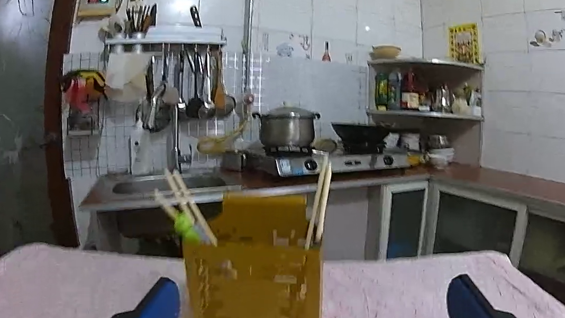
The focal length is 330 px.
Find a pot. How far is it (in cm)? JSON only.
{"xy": [285, 127], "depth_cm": 134.6}
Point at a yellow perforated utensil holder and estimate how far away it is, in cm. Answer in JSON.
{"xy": [253, 287], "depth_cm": 32.8}
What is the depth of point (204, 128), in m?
1.509
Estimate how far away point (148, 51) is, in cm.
126.7
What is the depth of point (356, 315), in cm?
40.7
